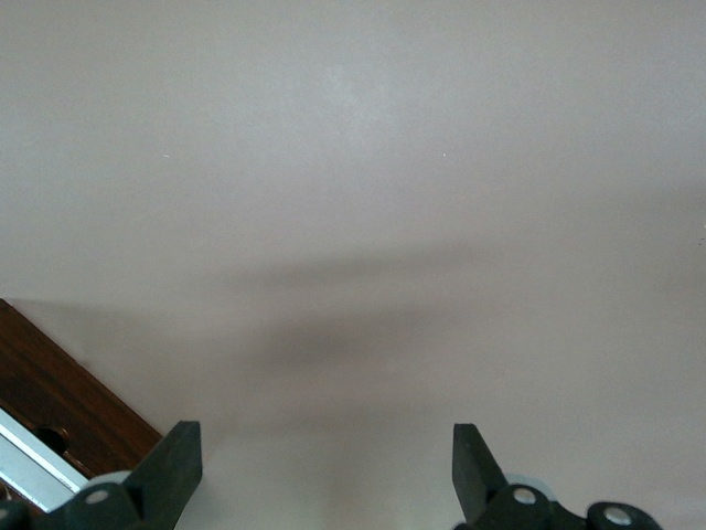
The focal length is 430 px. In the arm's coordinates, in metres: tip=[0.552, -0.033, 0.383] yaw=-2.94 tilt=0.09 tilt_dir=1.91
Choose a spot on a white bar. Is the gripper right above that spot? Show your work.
White bar: pixel (32, 470)
Going straight down, the gripper lands at: (340, 237)
Error right in the picture ≈ -0.303 m
Error up in the picture ≈ -0.200 m
Picture right, in the arm's axes = (cos(yaw), sin(yaw)) = (cos(-2.94), sin(-2.94)) = (-0.980, -0.200)
Picture up, in the arm's axes = (-sin(yaw), cos(yaw)) = (0.200, -0.980)
Move = error right × picture right + error up × picture up = -0.303 × (-0.980, -0.200) + (-0.200) × (0.200, -0.980) = (0.257, 0.257) m
New position = tip + move = (0.552, -0.033) + (0.257, 0.257) = (0.809, 0.224) m
Distance to move = √(0.257² + 0.257²) = 0.363 m
Lined up (within 0.02 m)? 0.363 ≥ 0.02, so no
